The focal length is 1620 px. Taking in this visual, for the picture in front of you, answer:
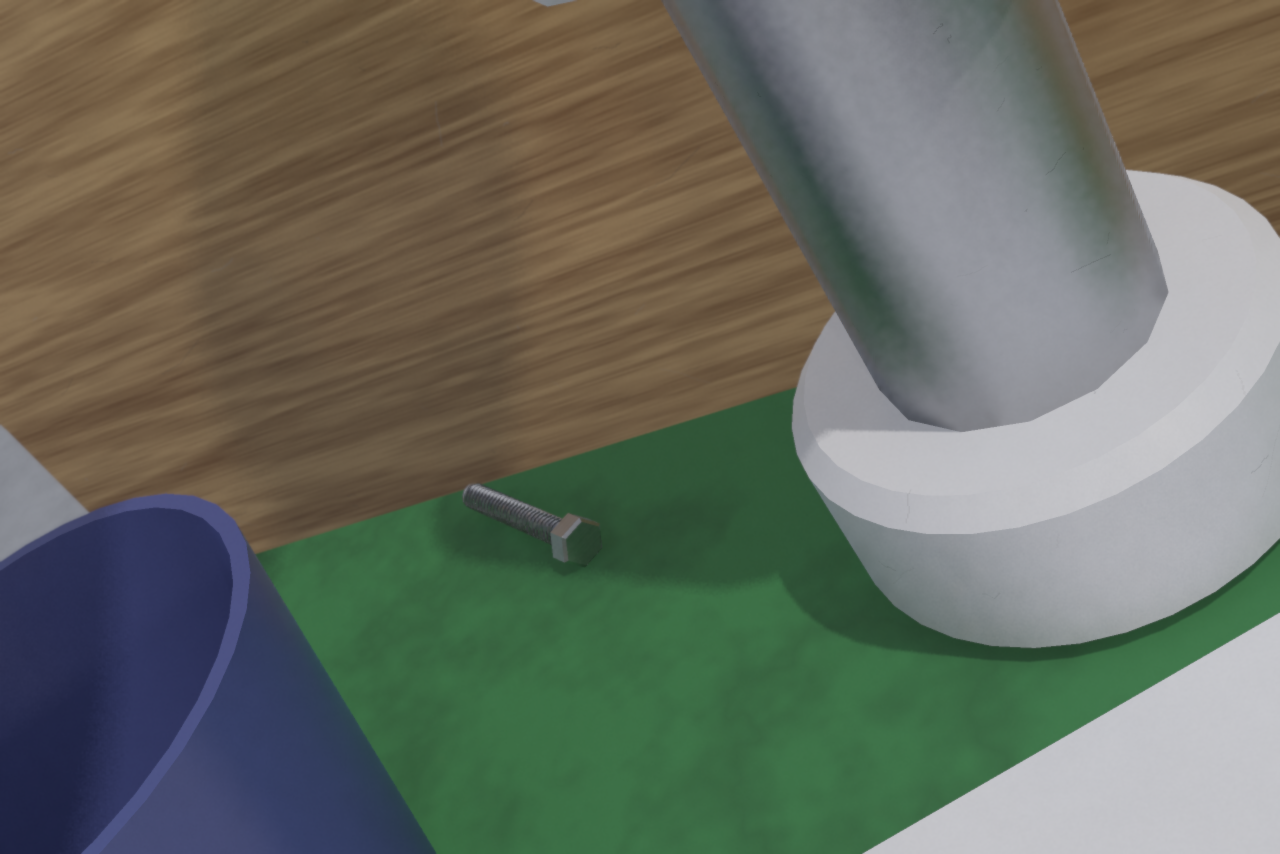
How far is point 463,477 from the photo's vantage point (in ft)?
1.93

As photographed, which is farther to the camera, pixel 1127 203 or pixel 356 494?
pixel 356 494

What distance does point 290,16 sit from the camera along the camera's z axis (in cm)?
46.8

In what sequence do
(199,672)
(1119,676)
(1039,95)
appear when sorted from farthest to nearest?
(199,672) > (1119,676) > (1039,95)

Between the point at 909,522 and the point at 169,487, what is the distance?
1.414 ft

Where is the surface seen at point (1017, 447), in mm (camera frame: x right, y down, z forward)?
(55, 3, 237)

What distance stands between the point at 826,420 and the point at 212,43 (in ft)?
0.94

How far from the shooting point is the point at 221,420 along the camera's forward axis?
1.919ft

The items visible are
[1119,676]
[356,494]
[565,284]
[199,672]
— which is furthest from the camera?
[356,494]

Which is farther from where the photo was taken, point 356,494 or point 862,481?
point 356,494

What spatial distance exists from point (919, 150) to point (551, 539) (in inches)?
5.41

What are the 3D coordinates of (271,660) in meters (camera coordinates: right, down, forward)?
(-0.053, 0.033, 0.233)

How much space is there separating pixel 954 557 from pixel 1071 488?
0.071 ft

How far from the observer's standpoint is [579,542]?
32.3 centimetres

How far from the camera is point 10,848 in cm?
28.0

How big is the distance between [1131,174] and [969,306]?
0.202 feet

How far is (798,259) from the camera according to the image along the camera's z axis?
1.650 feet

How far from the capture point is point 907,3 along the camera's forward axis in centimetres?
20.0

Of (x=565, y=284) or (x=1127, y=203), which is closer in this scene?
(x=1127, y=203)

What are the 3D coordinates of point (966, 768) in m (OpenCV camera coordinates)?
(0.049, 0.052, 0.245)

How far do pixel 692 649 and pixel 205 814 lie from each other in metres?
0.10

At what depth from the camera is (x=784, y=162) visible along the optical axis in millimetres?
222

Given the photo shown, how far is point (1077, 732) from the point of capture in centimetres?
24.0
